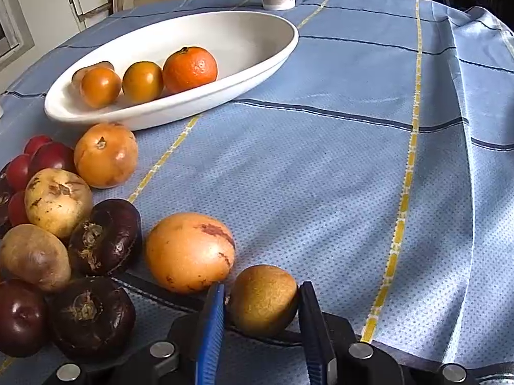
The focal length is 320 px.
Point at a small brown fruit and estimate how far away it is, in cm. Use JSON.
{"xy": [263, 299], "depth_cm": 11.6}
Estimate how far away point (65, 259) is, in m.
0.142
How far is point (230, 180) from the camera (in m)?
0.190
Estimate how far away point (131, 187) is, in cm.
19.8
